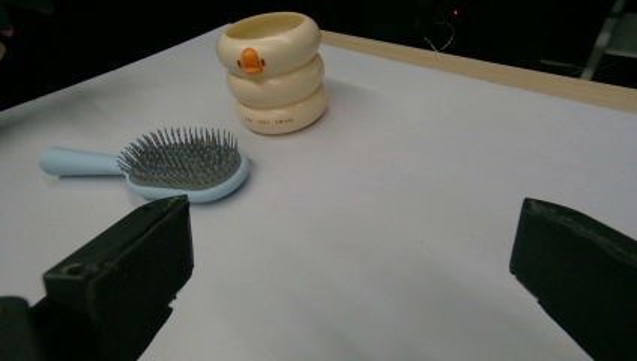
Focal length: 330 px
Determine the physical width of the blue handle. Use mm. Around 24 millimetres
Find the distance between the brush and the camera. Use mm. Around 289 millimetres
